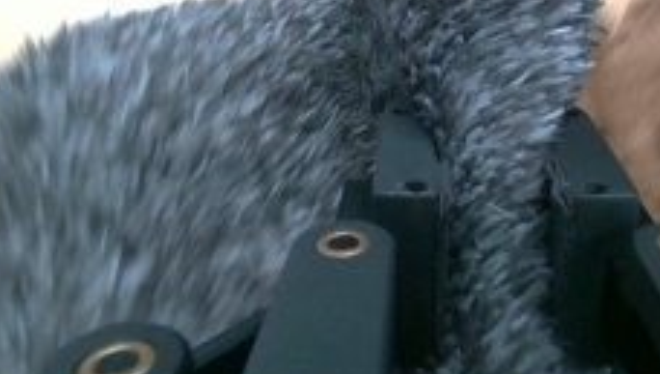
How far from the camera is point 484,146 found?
0.306 ft

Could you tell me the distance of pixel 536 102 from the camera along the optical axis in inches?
3.64

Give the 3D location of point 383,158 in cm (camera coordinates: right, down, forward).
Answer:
(0.8, -0.4, 9.3)

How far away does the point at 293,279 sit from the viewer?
0.238 feet

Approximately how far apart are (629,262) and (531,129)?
0.090 ft

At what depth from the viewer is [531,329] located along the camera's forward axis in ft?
0.283

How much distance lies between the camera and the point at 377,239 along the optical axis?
7.9cm

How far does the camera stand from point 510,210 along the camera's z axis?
3.57 inches

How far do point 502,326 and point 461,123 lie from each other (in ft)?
0.102

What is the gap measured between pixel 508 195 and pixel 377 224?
0.021m

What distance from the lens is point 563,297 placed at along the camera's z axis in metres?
0.083

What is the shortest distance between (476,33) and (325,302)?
52 mm

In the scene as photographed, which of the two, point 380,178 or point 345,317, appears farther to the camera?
point 380,178

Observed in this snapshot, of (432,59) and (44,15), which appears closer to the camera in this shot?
(432,59)

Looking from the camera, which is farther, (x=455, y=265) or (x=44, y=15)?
(x=44, y=15)

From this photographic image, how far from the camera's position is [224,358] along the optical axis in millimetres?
77

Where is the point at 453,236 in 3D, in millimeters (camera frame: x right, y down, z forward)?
(19, 7, 94)

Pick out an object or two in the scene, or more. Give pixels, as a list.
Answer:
- grey fuzzy cloth (261, 160)
